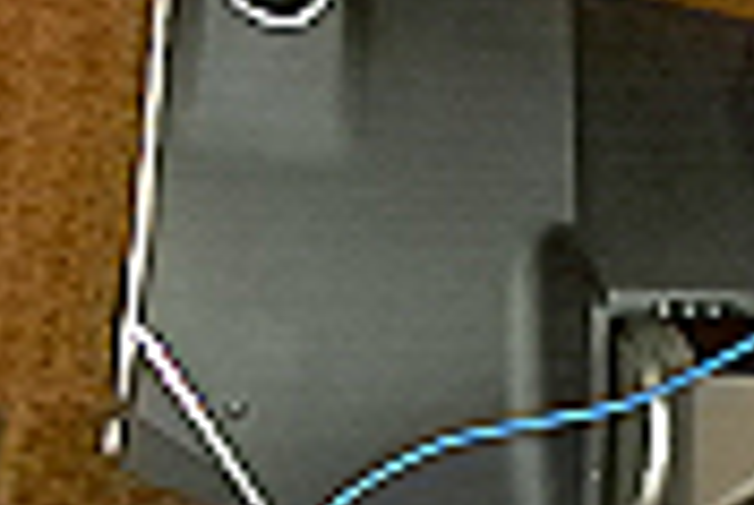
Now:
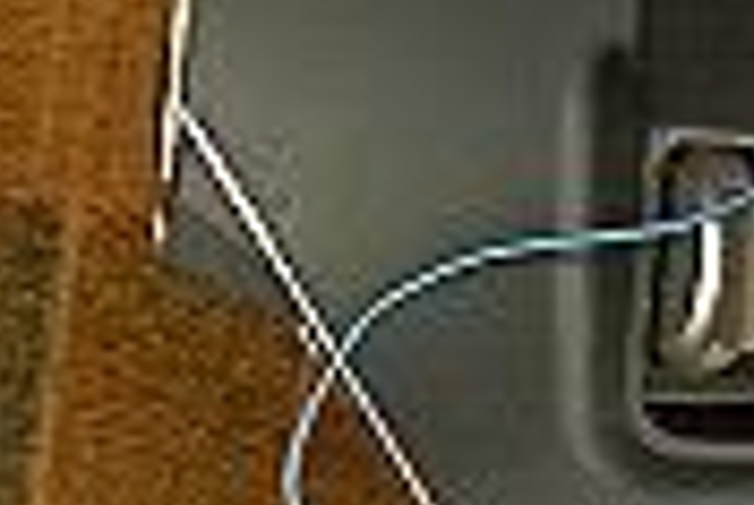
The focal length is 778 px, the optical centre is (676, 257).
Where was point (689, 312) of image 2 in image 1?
[640, 483]
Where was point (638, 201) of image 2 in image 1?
[587, 374]
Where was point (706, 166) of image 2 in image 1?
[647, 338]
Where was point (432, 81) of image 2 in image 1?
[383, 278]
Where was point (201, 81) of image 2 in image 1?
[158, 302]
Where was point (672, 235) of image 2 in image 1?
[620, 414]
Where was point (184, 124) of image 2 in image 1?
[141, 344]
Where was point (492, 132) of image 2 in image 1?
[442, 321]
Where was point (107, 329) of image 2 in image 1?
out of view
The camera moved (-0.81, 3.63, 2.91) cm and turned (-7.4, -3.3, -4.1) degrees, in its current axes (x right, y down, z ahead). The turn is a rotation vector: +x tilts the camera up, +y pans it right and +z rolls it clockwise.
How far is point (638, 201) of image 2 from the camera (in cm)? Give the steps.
Same point in image 1: (587, 374)
Lens distortion: small
Corrected for the turn = (587, 374) rotated by (7.4, 3.3, 4.1) degrees = (628, 267)
Disparity in y = 267 − 201 = 66 px
Pixels from centre = 267 − 257 = 10 px
Depth = (focal length × move down − pixels from centre × move ahead) ÷ disparity = (778 × 3.63 − 10 × 2.91) ÷ 66 = (2824.14 − 29.1) ÷ 66 = 2795.04 ÷ 66 = 42.3 cm
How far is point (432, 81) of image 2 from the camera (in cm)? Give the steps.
Same point in image 1: (383, 278)
Lens distortion: small
Corrected for the turn = (383, 278) rotated by (7.4, 3.3, 4.1) degrees = (434, 159)
Disparity in y = 159 − 81 = 78 px
Pixels from centre = 159 − 257 = -98 px
Depth = (focal length × move down − pixels from centre × move ahead) ÷ disparity = (778 × 3.63 − (-98) × 2.91) ÷ 78 = (2824.14 − (-285.18)) ÷ 78 = 3109.32 ÷ 78 = 39.9 cm
